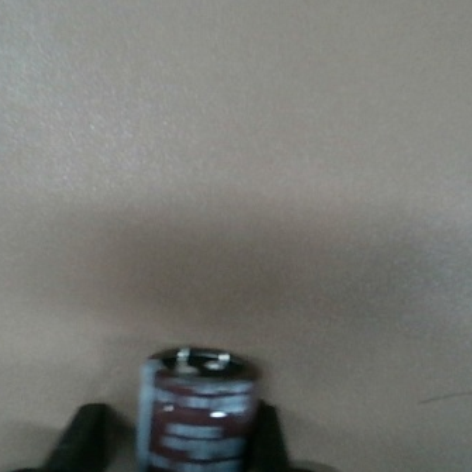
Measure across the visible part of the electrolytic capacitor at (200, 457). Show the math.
True size ≈ 2.9 cm
Endpoints: (136, 451), (248, 462)
Size in pixels = √((248 − 136)² + (462 − 451)²) = 113 px
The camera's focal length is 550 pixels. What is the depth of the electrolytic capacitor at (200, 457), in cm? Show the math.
Distance = focal length × true size / size in pixels = 550 × 2.9 / 113 = 14.1 cm
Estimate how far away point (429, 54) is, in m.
0.15
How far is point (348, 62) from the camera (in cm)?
14.9
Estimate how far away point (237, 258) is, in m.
0.15
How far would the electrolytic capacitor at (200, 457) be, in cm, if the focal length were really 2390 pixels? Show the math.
Distance = focal length × true size / size in pixels = 2390 × 2.9 / 113 = 61.3 cm
